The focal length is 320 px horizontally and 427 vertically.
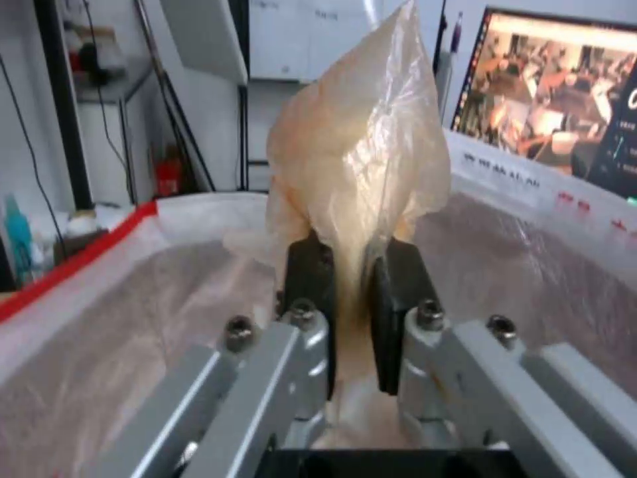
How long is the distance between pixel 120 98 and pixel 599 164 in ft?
6.297

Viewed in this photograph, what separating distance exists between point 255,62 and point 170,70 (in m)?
0.665

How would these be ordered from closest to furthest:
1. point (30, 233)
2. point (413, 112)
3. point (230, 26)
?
point (413, 112), point (30, 233), point (230, 26)

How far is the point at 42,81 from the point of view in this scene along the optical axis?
1.109m

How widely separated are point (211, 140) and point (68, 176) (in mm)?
1685

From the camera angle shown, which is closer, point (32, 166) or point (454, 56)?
point (32, 166)

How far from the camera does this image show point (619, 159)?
914 mm

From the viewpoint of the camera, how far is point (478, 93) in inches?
46.14

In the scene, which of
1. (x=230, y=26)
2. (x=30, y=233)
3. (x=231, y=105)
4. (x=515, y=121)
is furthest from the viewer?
(x=231, y=105)

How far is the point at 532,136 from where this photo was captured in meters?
1.056

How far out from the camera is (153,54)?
2.352 meters

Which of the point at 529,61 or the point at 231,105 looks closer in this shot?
the point at 529,61

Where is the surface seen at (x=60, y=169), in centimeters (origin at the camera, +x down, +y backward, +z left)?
(-18.2, -119.4, 96.3)

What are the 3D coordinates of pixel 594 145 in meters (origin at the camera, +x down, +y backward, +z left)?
(-0.197, -0.949, -0.811)

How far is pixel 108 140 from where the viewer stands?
1533 mm

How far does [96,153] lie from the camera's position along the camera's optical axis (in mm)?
1519

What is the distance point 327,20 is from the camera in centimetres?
260.9

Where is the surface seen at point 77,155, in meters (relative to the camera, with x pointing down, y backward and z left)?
(-0.211, -1.134, 0.856)

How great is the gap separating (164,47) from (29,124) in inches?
64.77

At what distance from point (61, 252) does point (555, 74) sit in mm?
1513

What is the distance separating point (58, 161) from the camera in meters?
1.181

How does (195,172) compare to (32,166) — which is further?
(195,172)

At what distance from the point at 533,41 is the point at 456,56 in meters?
2.298
